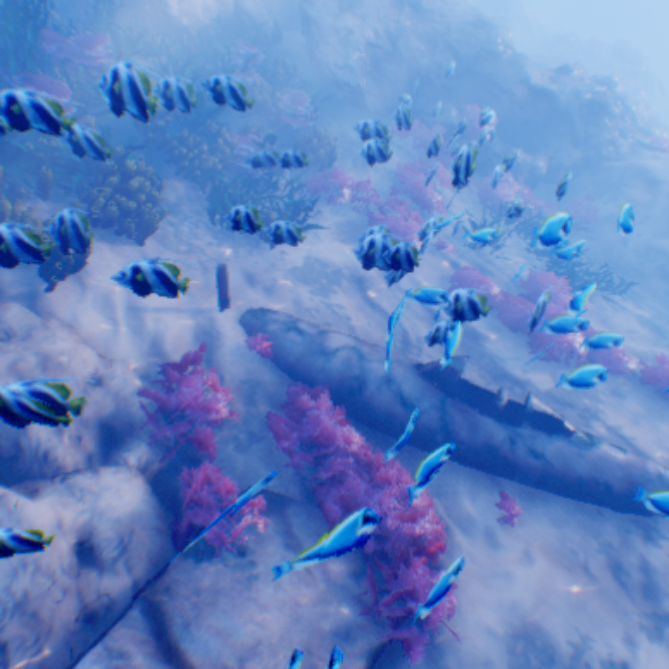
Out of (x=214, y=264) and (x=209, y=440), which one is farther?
(x=214, y=264)

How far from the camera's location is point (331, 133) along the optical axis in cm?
1459

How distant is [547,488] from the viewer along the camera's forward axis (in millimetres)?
8038

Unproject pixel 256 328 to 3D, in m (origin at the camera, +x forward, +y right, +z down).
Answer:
(9.23, -1.22, -0.15)

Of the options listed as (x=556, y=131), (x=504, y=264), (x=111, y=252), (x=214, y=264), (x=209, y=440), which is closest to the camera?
(x=209, y=440)

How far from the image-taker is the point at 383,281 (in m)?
11.7

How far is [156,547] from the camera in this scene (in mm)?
6494

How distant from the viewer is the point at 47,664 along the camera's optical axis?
5.67 meters

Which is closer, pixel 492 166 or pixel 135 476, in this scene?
pixel 135 476

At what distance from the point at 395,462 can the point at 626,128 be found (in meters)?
18.5

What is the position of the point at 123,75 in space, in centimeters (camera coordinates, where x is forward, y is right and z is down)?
(549, -208, -261)

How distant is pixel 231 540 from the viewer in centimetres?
658

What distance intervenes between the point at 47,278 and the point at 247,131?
22.0 ft

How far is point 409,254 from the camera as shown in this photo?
5.76 m

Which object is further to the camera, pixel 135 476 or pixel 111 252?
pixel 111 252

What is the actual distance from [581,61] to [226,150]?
3167cm

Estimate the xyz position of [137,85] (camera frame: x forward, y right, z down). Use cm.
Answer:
(554, -196, -253)

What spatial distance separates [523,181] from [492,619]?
14.2 meters

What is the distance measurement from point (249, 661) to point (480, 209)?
13.1m

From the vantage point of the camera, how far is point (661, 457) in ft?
28.3

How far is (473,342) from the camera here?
11.0 meters

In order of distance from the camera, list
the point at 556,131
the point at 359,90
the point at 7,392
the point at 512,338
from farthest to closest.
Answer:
1. the point at 556,131
2. the point at 359,90
3. the point at 512,338
4. the point at 7,392

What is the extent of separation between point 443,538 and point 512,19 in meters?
36.4
